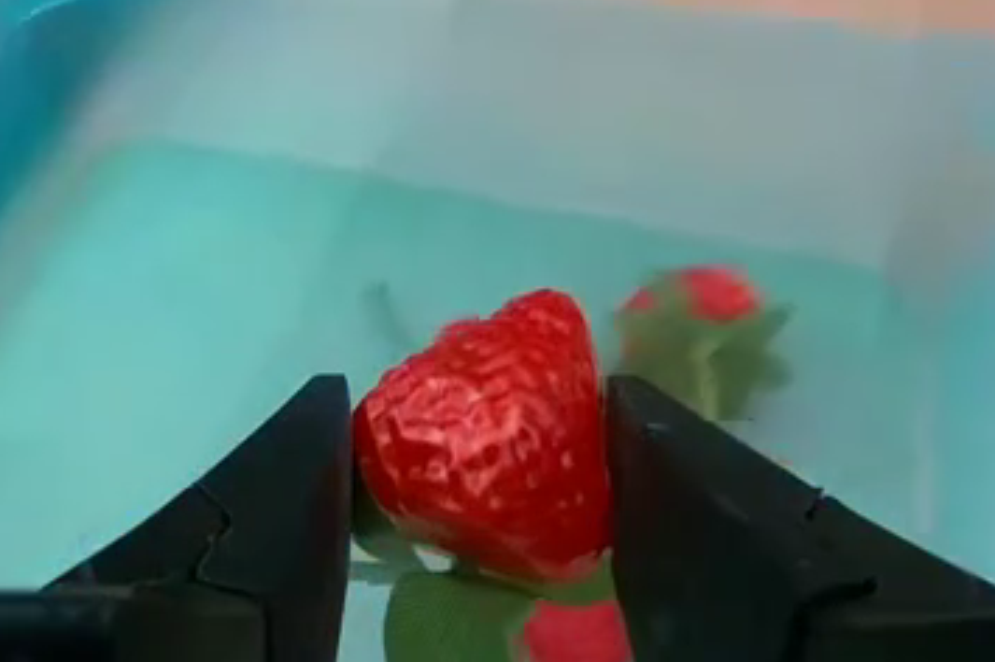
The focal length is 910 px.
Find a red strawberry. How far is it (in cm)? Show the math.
Position in the image: (480, 450)
Edges: (466, 320), (492, 569)
Apparent size = √((492 − 466)² + (569 − 320)²) = 250 px
Physical size ≈ 2.7 cm
Depth = focal length × physical size ÷ apparent size = 910 × 2.7 ÷ 250 = 9.8 cm
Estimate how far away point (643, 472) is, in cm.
8.7
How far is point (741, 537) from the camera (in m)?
0.069
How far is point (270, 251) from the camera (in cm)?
25.5
